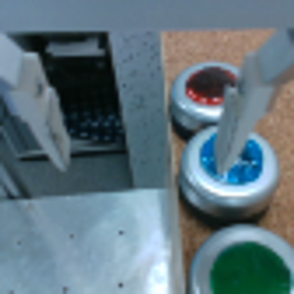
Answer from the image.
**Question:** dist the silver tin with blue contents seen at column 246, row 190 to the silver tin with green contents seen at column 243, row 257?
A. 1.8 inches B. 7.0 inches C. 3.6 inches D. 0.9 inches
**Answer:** A.

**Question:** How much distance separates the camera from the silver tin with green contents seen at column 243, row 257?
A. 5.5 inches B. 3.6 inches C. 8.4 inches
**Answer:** C.

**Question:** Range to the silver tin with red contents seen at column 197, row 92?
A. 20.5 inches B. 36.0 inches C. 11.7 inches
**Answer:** C.

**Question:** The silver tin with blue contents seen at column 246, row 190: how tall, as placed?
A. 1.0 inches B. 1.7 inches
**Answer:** B.

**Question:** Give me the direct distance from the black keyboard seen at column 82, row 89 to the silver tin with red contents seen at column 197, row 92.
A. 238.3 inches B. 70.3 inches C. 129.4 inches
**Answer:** B.

